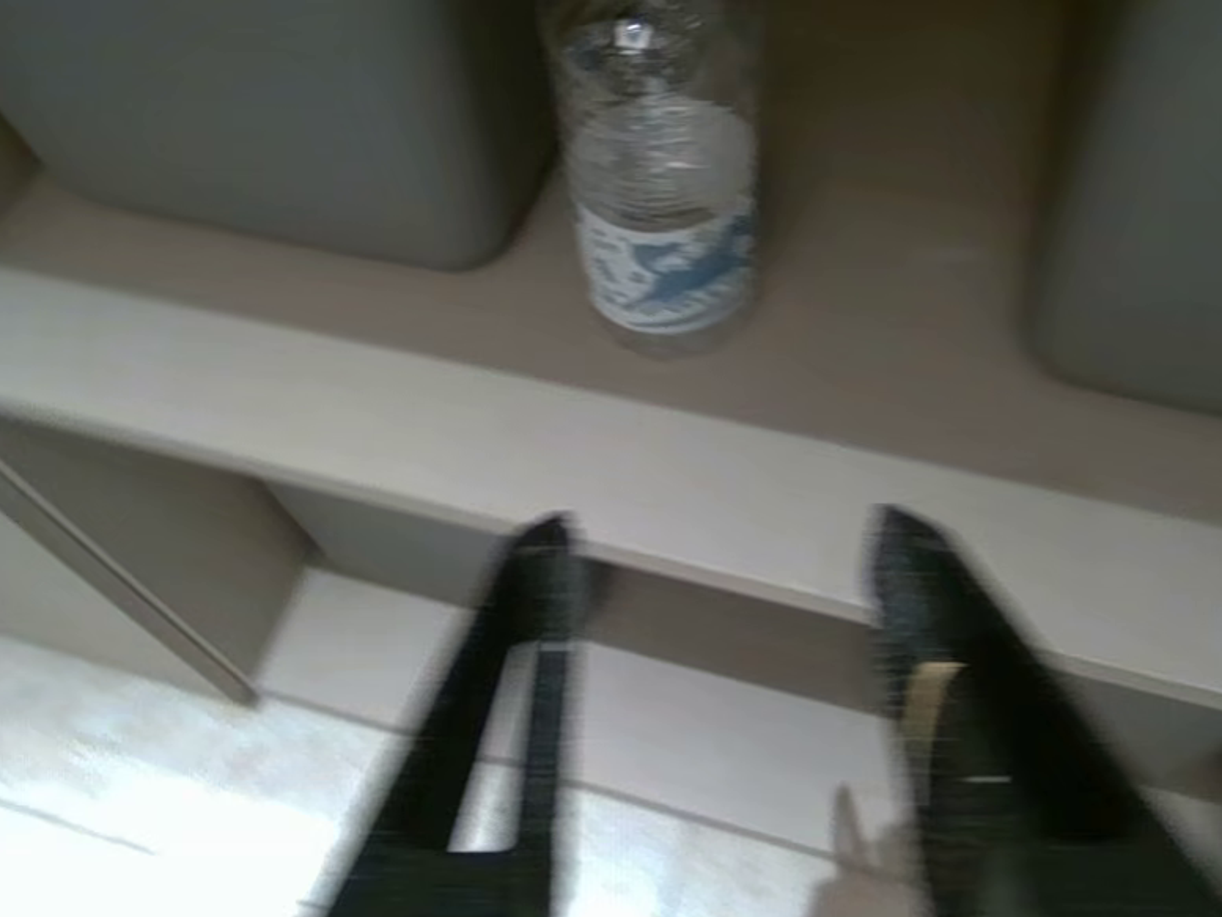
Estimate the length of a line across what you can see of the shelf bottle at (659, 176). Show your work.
Real size ~ 6.9 cm
Endpoints: (565, 176), (757, 176)
Size in the image = 757 - 565 = 192 px
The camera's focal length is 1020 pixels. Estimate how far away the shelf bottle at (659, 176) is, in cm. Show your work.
Depth = focal length * real size / size in the image = 1020 * 6.9 / 192 = 36.7 cm
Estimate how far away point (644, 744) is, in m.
0.775
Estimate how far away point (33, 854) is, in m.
0.804
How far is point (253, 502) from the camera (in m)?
0.739
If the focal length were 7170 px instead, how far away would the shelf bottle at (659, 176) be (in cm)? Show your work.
Depth = focal length * real size / size in the image = 7170 * 6.9 / 192 = 257.7 cm
